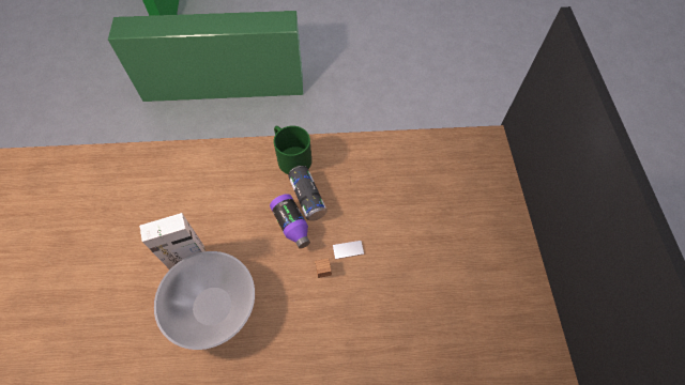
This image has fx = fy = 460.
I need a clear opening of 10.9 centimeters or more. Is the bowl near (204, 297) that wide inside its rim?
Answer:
yes
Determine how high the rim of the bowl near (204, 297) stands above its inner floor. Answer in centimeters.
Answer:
roughly 6.3 centimeters
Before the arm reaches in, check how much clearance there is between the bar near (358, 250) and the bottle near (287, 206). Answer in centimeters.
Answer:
roughly 5.6 centimeters
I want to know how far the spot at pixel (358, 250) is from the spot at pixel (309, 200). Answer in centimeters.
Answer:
roughly 16.3 centimeters
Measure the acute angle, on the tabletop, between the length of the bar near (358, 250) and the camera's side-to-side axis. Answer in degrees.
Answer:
roughly 10 deg
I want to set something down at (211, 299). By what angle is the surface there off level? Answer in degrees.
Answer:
roughly 0 deg
